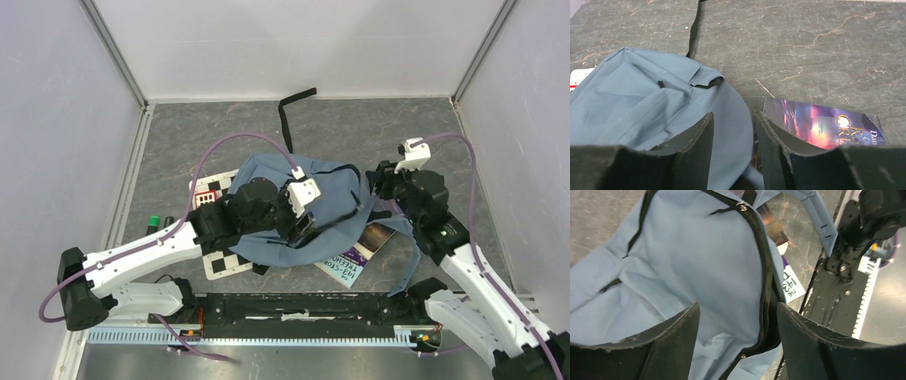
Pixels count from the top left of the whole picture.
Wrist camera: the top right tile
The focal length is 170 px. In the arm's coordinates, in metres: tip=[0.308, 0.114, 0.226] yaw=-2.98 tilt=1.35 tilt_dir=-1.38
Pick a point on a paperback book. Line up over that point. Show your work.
Paperback book: pixel (824, 123)
Going straight down, the gripper lands at: (748, 144)
Error right in the picture ≈ 0.136 m
Error up in the picture ≈ 0.042 m
Picture right, in the arm's axes = (cos(yaw), sin(yaw)) = (cos(-2.98), sin(-2.98)) = (-0.987, -0.161)
Picture up, in the arm's axes = (-sin(yaw), cos(yaw)) = (0.161, -0.987)
Move = error right × picture right + error up × picture up = 0.136 × (-0.987, -0.161) + 0.042 × (0.161, -0.987) = (-0.127, -0.063) m
New position = tip + move = (0.308, 0.114) + (-0.127, -0.063) = (0.181, 0.051) m
Length of the move = √((-0.127)² + (-0.063)²) = 0.142 m
Lined up already (within 0.02 m)? 0.142 ≥ 0.02, so no
